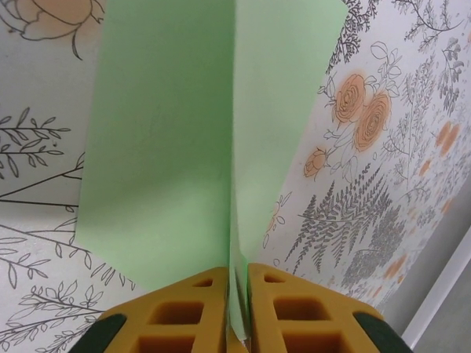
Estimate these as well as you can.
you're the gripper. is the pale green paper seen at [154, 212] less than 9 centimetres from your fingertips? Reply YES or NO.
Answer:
YES
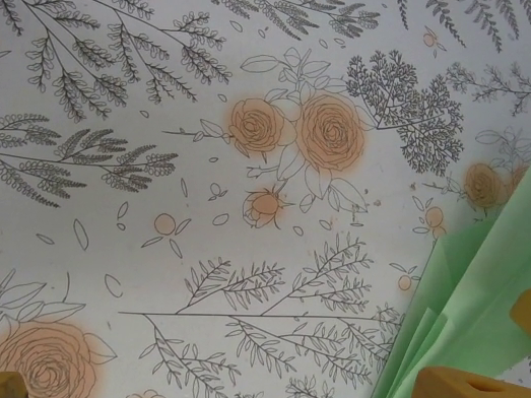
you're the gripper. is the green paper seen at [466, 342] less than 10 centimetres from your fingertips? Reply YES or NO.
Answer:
NO
